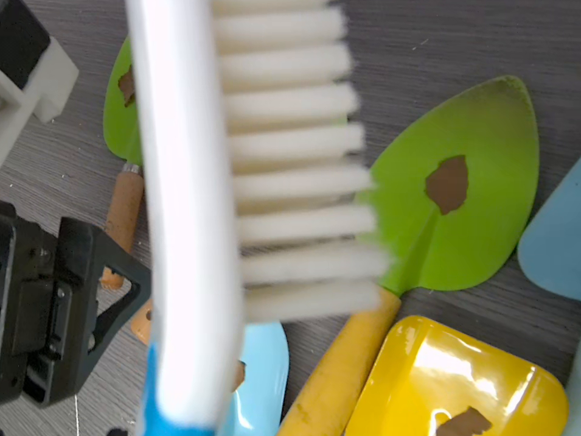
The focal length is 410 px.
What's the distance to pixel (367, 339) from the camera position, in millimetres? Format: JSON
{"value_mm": 225}

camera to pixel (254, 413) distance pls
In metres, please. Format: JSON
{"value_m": 0.238}

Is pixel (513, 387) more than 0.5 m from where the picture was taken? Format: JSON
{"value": false}

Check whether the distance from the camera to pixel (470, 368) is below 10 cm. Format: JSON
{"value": false}

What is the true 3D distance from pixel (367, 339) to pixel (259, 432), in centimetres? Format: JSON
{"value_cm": 7.6}

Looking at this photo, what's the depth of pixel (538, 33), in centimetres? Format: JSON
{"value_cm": 25.8}

